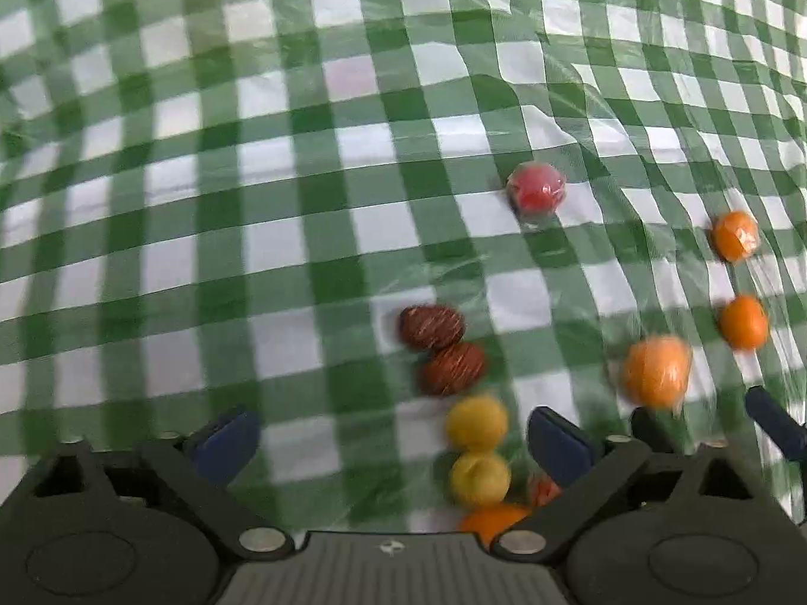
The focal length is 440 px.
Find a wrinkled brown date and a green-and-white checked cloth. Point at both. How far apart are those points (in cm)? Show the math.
Wrinkled brown date: at (426, 326), depth ~ 21.0 cm
Green-and-white checked cloth: at (221, 138), depth ~ 25.6 cm
Gap across the image ~ 17.2 cm
Depth gap = 25.6 - 21.0 = 4.6 cm
Straight-line distance = sqrt(gap across the image**2 + depth gap**2) = sqrt(17.2**2 + 4.6**2) = 17.8 cm
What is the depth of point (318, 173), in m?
0.251
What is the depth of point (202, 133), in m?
0.257
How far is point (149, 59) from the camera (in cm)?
23.9
